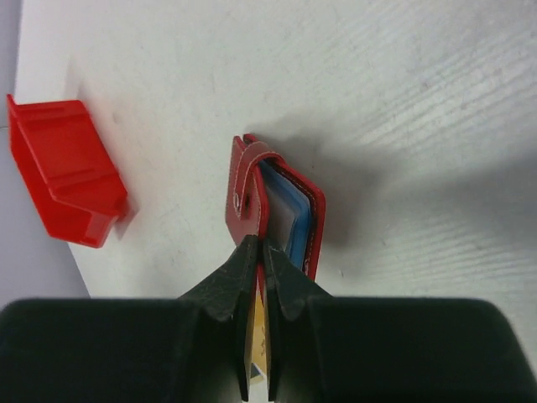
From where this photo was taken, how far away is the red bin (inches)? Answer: 14.6 inches.
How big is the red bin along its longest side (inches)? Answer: 7.5 inches.
